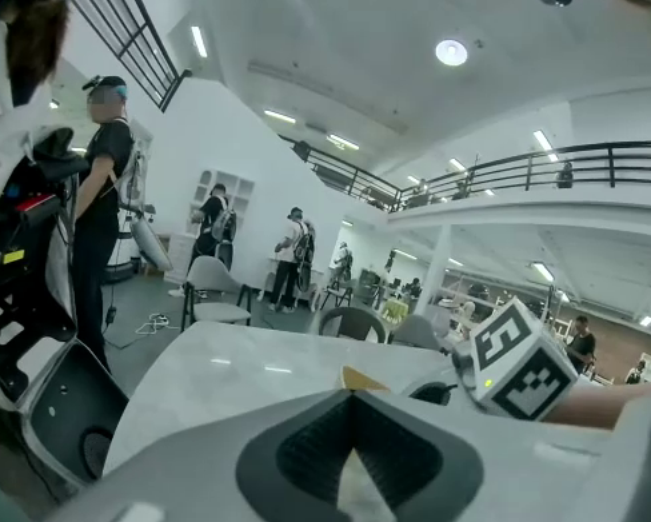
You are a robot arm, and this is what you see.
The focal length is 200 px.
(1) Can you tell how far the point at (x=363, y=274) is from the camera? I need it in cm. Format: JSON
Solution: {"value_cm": 568.7}
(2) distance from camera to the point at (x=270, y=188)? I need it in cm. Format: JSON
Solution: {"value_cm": 336.9}
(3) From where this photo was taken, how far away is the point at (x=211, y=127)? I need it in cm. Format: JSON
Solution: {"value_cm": 302.0}
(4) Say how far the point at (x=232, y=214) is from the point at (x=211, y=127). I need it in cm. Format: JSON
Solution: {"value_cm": 194.0}
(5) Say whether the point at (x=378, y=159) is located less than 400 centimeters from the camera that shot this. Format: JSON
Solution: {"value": false}
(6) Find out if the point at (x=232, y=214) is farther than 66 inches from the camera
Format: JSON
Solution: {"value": true}
